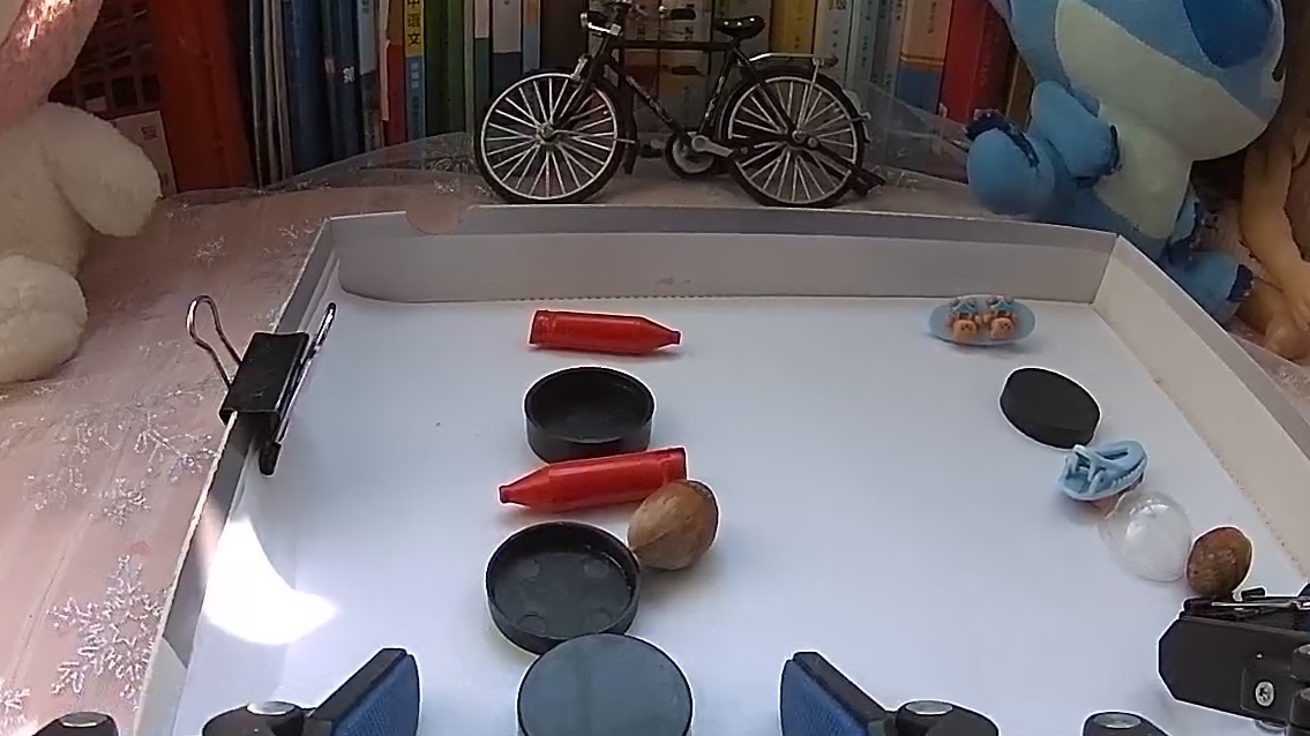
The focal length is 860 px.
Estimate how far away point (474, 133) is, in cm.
37.3
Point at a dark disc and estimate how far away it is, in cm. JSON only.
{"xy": [1043, 405], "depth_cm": 24.3}
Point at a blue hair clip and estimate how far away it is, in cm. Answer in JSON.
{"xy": [1094, 473], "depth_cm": 21.2}
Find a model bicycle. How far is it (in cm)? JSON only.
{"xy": [780, 119], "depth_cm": 36.4}
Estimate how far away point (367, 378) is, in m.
0.248
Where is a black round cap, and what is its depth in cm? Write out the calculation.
Position in the image: (607, 707)
Edges: (518, 719), (690, 719)
Apparent size = 690 - 518 = 172 px
True size ≈ 3.2 cm
Depth = focal length · true size / apparent size = 860 · 3.2 / 172 = 16.0 cm
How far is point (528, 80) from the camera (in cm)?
36.4
